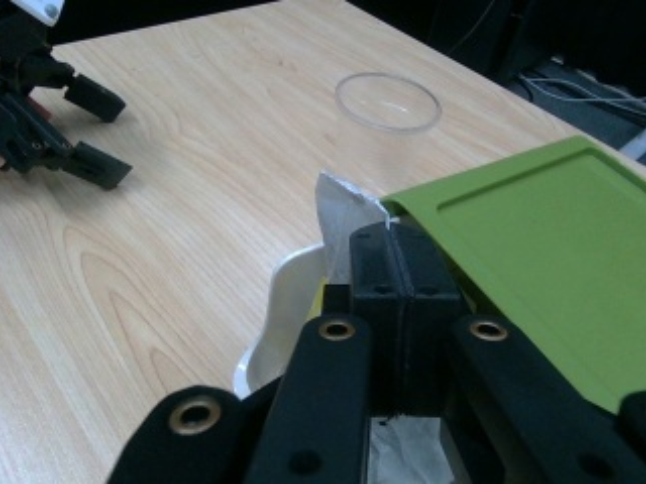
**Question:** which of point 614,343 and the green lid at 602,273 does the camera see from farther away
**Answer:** the green lid at 602,273

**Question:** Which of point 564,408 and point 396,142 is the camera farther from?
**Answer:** point 396,142

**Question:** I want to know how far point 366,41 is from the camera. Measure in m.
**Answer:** 0.555 m

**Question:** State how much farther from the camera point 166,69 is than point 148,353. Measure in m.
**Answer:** 0.204 m

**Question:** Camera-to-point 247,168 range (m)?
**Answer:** 0.366 m

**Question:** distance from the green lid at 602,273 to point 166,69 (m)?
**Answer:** 0.439 m

